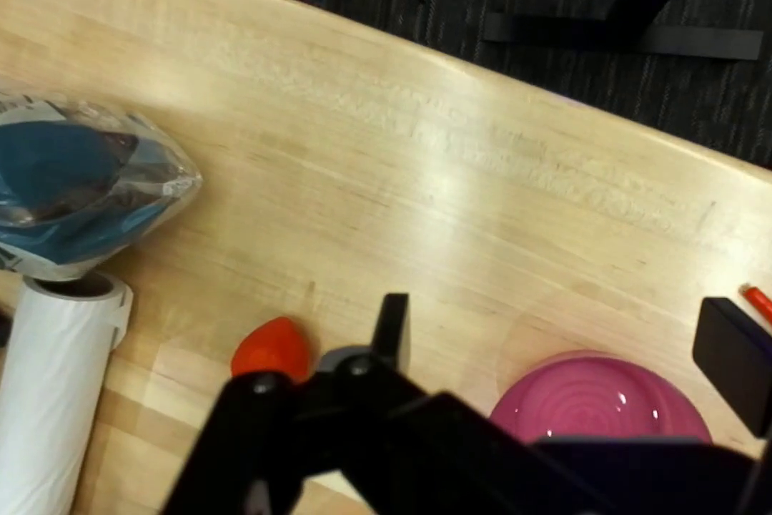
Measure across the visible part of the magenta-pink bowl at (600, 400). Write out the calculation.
Physical size ≈ 10.7 cm
Opposite edges: (499, 399), (687, 398)
Apparent size = √((687 − 499)² + (399 − 398)²) = 188 px
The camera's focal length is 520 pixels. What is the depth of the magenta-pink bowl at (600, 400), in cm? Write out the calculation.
Distance = focal length × physical size ÷ apparent size = 520 × 10.7 ÷ 188 = 29.6 cm
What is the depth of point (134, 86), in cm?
33.8
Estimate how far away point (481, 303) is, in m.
0.323
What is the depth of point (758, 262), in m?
0.293
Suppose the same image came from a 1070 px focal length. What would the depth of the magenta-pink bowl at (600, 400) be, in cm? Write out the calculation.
Distance = focal length × physical size ÷ apparent size = 1070 × 10.7 ÷ 188 = 60.9 cm
